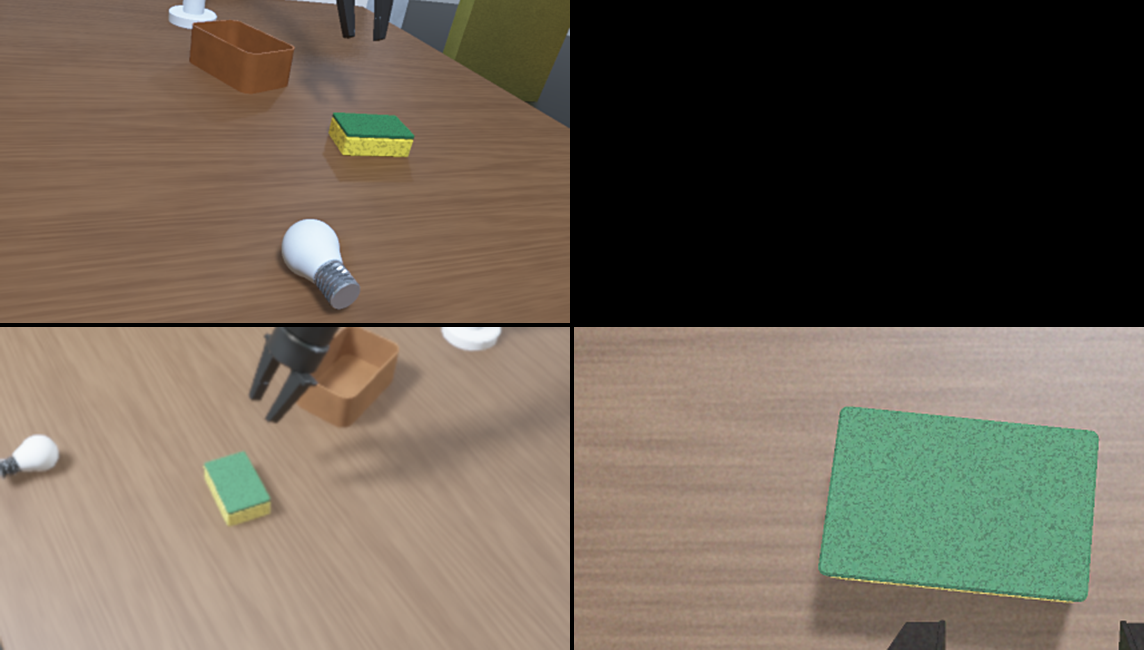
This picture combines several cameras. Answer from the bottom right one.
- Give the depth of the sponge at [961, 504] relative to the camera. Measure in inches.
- 9.6 inches
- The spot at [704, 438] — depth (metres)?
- 0.292 metres
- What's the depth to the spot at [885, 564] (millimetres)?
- 244 millimetres
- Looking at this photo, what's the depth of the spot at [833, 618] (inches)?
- 10.8 inches
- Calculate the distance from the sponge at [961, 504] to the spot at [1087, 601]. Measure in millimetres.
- 63 millimetres
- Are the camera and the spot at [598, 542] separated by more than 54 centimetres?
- no
